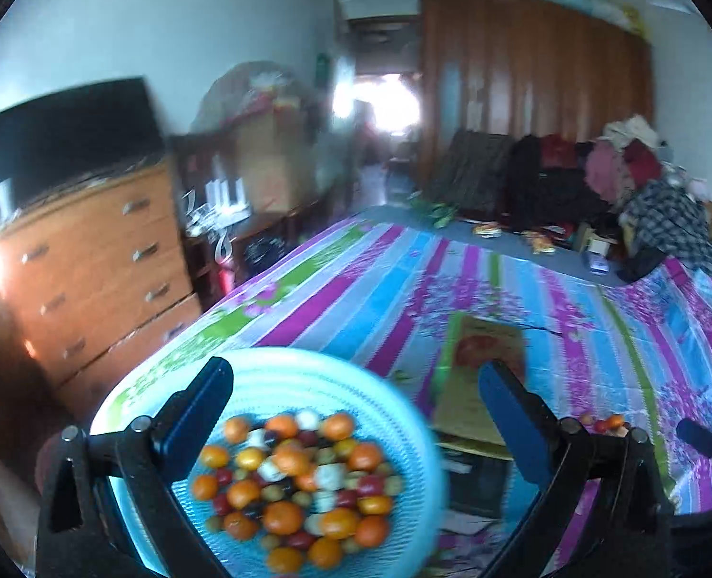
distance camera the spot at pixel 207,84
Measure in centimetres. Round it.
124 centimetres
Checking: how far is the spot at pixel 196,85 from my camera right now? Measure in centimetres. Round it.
117 centimetres
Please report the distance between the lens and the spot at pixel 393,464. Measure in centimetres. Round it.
30 centimetres
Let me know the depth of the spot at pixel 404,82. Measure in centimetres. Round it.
204 centimetres
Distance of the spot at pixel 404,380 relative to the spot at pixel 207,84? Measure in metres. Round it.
1.81 metres
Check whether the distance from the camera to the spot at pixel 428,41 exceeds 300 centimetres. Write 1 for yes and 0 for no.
0
